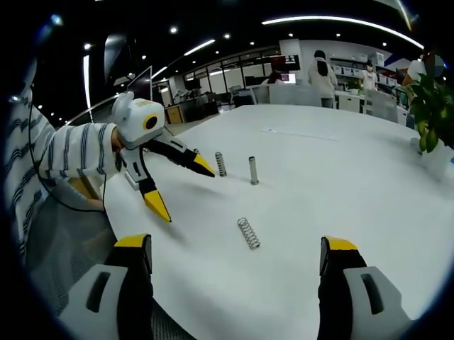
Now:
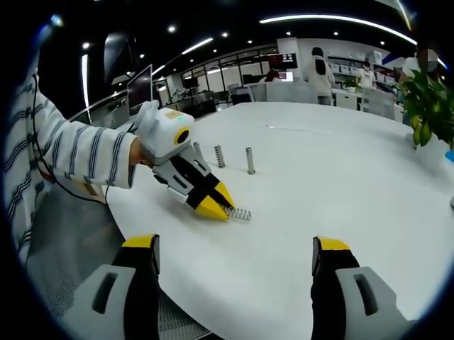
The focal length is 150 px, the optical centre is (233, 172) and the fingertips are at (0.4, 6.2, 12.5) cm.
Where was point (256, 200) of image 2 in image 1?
[259, 211]
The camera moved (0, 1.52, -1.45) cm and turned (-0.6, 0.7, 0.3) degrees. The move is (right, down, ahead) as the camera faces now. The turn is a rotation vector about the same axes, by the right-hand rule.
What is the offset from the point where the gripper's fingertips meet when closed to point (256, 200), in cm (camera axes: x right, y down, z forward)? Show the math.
Same point in image 1: (259, 211)
Lens distortion: small
Without the rotation = (259, 211) rotated by (0.6, -0.7, -0.3) degrees = (257, 209)
Disparity in y = 209 − 200 = 9 px, too small to triangulate
Depth ≈ 25.6 cm
Right of the camera = (x − centre x) × depth / focal length = (256 − 233) × 25.6 / 150 = 3.9 cm
Down from the camera = (y − centre y) × depth / focal length = (200 − 172) × 25.6 / 150 = 4.8 cm
From the fingertips = (right, down, depth) − fingertips = (3.9, 4.8, 25.6) − (0.4, 6.2, 12.5) = (3.5, -1.4, 13.1) cm
Between the fingers? no
